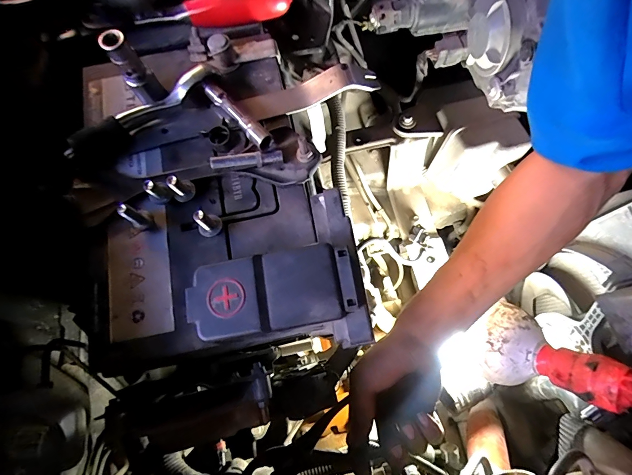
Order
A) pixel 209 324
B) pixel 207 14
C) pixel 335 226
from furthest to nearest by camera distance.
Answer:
pixel 207 14 → pixel 335 226 → pixel 209 324

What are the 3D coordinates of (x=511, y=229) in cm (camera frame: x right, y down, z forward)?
(17.6, -0.7, 30.4)

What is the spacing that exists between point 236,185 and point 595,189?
11.96 inches

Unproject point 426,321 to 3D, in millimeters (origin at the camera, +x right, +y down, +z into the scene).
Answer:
(106, 80, 324)

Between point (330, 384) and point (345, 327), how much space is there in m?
0.124

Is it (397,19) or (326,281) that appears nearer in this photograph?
(326,281)

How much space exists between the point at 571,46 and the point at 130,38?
35.1 centimetres

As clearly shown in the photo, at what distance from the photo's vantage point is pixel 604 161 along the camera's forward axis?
260mm

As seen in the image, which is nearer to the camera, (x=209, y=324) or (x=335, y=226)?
(x=209, y=324)

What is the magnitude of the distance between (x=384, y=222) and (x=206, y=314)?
0.452 m

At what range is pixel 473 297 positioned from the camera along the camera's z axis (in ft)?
1.053

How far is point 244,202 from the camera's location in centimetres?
25.6

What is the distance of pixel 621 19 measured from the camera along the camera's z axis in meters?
0.198

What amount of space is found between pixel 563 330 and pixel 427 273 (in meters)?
0.193

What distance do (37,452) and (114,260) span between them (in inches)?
4.55

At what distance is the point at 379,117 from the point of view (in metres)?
0.553

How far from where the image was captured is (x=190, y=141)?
0.272m

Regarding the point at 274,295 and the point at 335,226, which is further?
the point at 335,226

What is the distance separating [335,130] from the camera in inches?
18.49

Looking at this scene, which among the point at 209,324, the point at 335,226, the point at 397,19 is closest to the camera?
the point at 209,324

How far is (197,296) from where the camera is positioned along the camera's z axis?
7.75 inches

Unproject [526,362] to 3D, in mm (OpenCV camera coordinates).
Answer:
(225, 134, 356)

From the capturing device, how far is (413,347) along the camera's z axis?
321mm
